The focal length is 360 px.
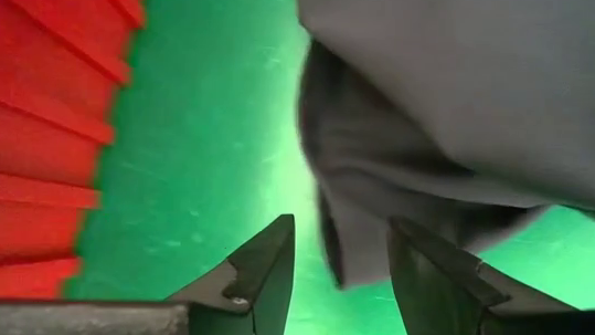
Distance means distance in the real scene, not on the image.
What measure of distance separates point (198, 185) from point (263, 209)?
0.03 m

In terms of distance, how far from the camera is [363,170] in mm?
157

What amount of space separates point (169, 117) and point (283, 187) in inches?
2.70

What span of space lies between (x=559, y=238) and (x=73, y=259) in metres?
0.21

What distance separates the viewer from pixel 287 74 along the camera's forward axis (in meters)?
0.17

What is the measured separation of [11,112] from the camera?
127 mm

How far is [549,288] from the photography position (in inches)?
5.58

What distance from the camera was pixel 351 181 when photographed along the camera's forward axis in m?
0.16

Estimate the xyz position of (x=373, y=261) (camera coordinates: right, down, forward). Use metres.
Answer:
(0.032, 0.040, 0.151)

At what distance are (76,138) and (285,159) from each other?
0.10 metres

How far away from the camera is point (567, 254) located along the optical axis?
0.468ft

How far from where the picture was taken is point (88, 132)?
165mm

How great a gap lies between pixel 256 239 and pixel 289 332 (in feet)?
0.28

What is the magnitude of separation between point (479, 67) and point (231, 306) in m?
0.13

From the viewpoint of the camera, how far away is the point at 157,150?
17.7cm

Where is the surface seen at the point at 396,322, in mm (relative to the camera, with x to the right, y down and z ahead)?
(41, 64, 148)

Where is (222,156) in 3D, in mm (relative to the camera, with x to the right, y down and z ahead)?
(-36, -5, 172)

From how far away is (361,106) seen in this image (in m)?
0.16
